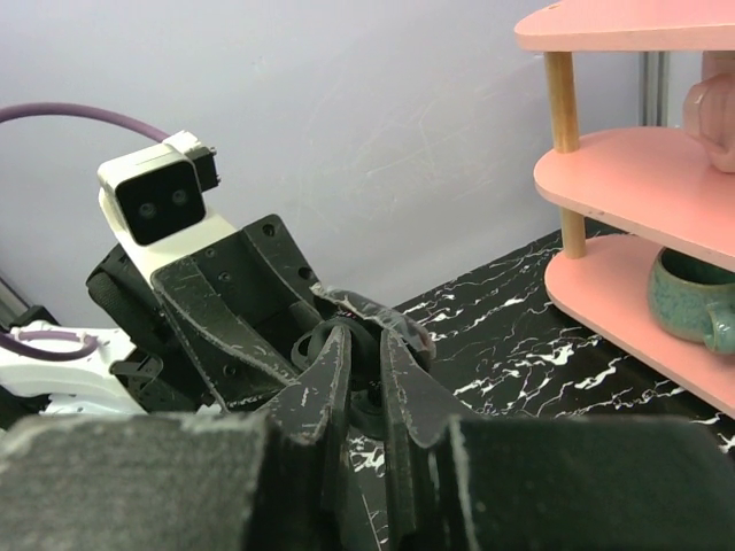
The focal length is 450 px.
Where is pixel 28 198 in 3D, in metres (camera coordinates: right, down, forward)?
(-0.446, -0.107, 0.576)

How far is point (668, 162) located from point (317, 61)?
43.6 centimetres

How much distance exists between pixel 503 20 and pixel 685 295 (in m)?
0.440

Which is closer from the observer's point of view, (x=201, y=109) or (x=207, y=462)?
(x=207, y=462)

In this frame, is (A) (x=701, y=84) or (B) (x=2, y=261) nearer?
(A) (x=701, y=84)

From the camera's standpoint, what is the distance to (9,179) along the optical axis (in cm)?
56.2

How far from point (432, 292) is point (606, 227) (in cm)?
29.2

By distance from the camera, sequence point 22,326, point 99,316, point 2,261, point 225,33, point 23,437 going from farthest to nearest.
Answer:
point 99,316 > point 2,261 > point 225,33 > point 22,326 > point 23,437

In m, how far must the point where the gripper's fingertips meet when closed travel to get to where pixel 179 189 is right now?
0.143

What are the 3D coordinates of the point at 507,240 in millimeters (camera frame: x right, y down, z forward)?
(236, -70, 785)

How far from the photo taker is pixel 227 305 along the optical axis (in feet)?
0.757

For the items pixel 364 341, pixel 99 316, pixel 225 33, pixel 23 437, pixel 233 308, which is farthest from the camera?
pixel 99 316

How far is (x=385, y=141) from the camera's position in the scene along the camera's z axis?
0.662m

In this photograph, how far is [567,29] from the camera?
392 millimetres

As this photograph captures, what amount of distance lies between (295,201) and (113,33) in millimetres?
295

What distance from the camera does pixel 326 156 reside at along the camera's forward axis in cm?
64.9

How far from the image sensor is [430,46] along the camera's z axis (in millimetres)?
616

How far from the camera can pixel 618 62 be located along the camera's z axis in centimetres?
70.4

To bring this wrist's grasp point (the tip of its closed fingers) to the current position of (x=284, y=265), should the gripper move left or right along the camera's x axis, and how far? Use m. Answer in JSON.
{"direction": "left", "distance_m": 0.044}

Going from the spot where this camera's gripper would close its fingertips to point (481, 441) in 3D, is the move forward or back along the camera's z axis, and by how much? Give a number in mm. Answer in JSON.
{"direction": "back", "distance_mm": 112}

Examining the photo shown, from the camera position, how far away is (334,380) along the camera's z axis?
0.334 ft

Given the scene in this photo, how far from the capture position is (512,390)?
0.544 m

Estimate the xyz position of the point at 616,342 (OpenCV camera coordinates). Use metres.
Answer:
(0.289, 0.074, 0.529)

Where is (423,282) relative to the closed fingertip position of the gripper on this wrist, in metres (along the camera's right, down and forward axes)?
(0.090, -0.015, 0.625)

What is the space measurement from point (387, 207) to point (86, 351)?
460 mm

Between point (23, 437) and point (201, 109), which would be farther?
point (201, 109)

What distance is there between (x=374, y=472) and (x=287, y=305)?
352mm
